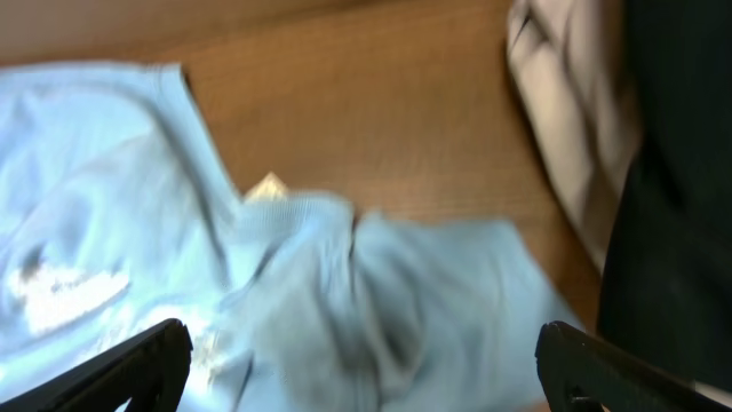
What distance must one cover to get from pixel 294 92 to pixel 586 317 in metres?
0.224

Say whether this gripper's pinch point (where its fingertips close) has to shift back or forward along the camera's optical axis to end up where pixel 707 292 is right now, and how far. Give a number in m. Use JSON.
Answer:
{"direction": "forward", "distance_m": 0.024}

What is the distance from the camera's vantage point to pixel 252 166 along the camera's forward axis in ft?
0.796

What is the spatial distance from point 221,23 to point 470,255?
0.232 metres

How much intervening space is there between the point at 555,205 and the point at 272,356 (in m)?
0.187

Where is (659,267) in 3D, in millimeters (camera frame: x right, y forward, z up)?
(102, 126, -22)

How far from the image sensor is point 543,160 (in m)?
0.225

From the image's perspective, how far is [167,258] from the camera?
23.3 cm

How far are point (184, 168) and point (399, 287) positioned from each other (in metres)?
0.161

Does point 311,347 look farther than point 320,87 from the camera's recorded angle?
No

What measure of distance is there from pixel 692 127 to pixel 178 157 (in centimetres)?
26.6

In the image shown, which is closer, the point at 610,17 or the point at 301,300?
the point at 610,17

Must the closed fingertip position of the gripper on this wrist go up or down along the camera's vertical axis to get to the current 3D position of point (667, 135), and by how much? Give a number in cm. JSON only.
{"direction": "up", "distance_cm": 5.8}

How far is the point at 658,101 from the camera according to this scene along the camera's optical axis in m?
0.128

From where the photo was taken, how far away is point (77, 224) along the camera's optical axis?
24.5 cm

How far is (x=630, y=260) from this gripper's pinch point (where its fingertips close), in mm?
106

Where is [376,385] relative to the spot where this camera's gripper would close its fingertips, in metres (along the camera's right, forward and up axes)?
(0.008, 0.109, -0.065)

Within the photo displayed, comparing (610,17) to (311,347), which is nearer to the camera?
(610,17)

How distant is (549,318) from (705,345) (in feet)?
0.277

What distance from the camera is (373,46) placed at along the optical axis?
255mm

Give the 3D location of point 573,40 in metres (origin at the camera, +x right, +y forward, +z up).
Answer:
(0.098, 0.172, 0.076)

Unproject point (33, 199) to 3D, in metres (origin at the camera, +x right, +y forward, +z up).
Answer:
(-0.226, 0.252, 0.003)

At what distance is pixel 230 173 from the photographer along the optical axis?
9.56 inches

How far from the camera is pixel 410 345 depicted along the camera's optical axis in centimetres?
20.7

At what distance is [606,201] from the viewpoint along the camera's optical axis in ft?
0.594

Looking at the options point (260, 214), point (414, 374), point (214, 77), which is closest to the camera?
point (414, 374)

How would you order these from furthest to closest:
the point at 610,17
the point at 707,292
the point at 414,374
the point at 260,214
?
the point at 260,214 → the point at 414,374 → the point at 610,17 → the point at 707,292
